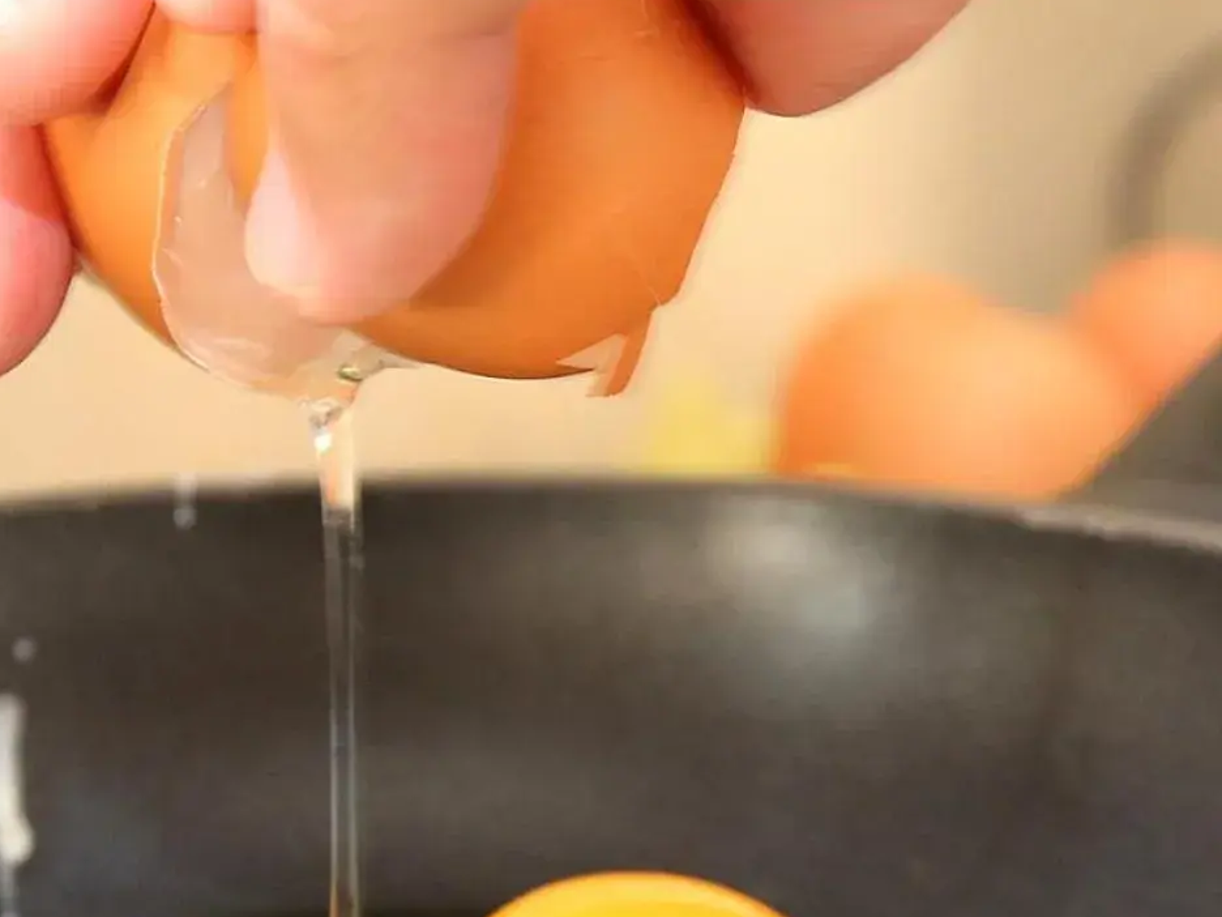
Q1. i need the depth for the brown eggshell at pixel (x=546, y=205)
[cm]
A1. Around 29.1 centimetres

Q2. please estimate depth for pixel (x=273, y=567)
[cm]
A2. Around 44.0 centimetres

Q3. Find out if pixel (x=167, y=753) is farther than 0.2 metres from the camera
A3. Yes

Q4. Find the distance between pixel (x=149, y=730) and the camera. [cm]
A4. Around 43.3 centimetres

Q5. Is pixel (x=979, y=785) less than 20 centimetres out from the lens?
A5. No

